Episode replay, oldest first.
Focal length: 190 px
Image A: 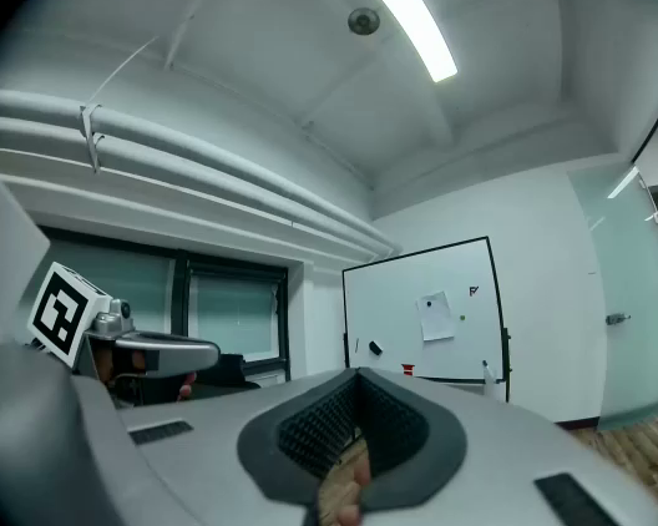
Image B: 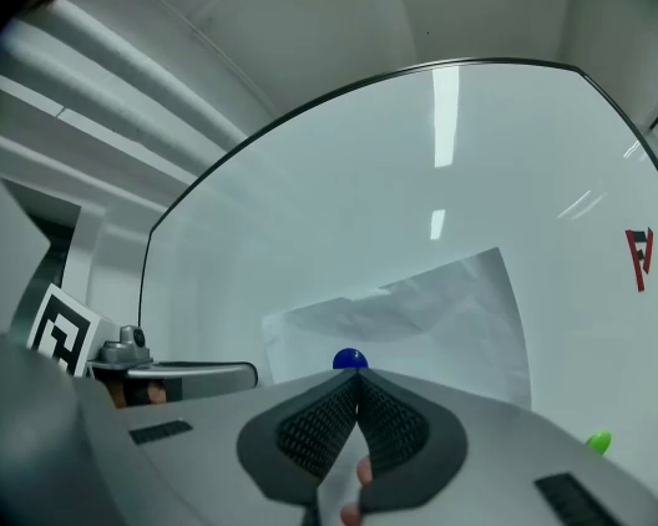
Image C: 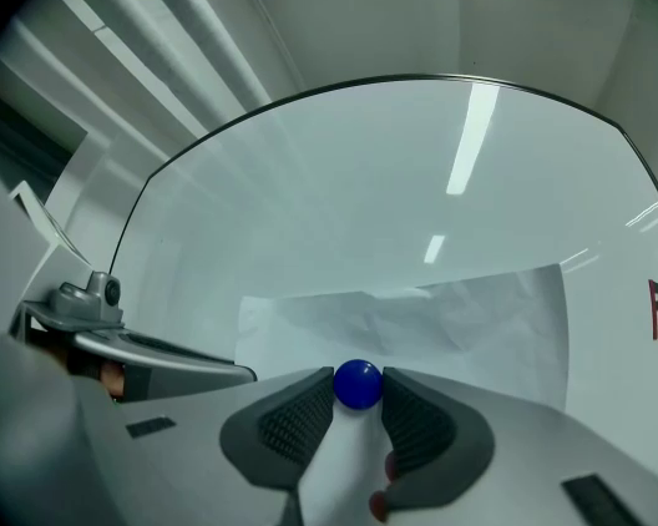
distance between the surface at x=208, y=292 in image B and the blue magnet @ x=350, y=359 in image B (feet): 0.8
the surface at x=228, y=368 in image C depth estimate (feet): 0.3
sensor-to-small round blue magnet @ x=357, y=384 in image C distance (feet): 0.3
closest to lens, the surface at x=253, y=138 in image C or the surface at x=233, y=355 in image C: surface at x=233, y=355 in image C
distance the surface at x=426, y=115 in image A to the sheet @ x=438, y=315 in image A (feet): 6.6
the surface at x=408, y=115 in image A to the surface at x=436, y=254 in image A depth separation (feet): 1.8
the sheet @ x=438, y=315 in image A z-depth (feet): 3.6
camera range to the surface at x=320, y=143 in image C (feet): 0.6
